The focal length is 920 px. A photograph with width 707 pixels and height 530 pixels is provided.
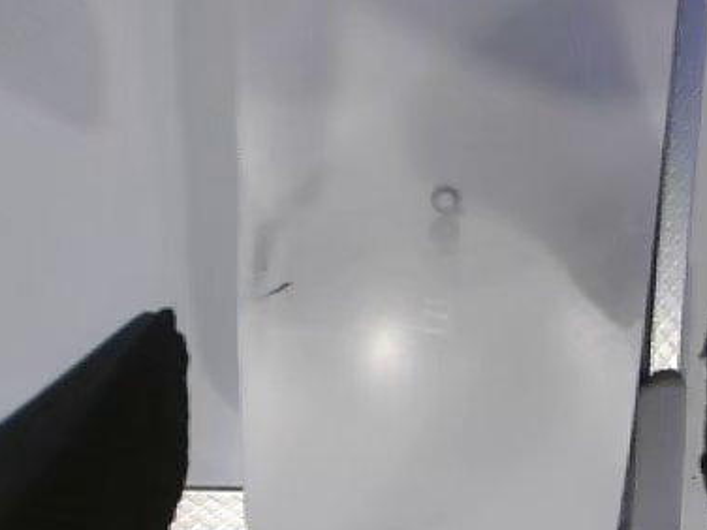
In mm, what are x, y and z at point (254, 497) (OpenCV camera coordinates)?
(-15, 37, 156)

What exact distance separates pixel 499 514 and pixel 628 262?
4.8 centimetres

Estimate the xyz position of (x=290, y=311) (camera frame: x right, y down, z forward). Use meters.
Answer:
(-0.009, 0.007, 0.139)

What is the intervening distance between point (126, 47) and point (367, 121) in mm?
59

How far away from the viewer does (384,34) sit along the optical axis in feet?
0.406

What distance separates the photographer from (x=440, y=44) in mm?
123

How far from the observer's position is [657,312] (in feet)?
0.540

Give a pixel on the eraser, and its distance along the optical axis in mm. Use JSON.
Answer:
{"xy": [457, 171], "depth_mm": 128}

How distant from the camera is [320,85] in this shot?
0.418 feet

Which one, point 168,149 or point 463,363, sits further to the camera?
point 168,149

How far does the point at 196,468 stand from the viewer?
7.55 inches

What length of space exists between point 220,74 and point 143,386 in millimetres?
74

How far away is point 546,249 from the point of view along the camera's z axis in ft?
0.431

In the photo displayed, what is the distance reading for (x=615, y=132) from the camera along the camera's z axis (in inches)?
4.90

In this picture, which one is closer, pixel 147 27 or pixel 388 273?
pixel 388 273

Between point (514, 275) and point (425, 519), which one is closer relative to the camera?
point (514, 275)

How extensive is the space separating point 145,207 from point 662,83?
98mm

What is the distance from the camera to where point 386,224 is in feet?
0.434
